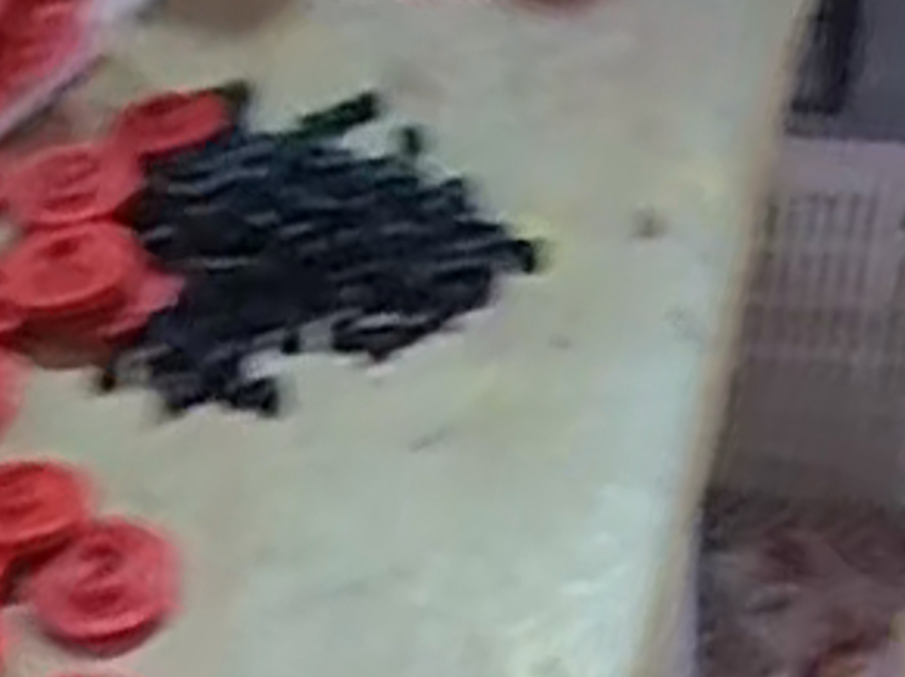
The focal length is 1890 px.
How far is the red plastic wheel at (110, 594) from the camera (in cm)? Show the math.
Edge pixels: (47, 637), (166, 538)
Real span ≈ 3.3 cm
Apparent span = √((166 - 47)² + (637 - 538)²) = 155 px
Distance = focal length · real span / apparent span = 1890 · 3.3 / 155 = 40.2 cm
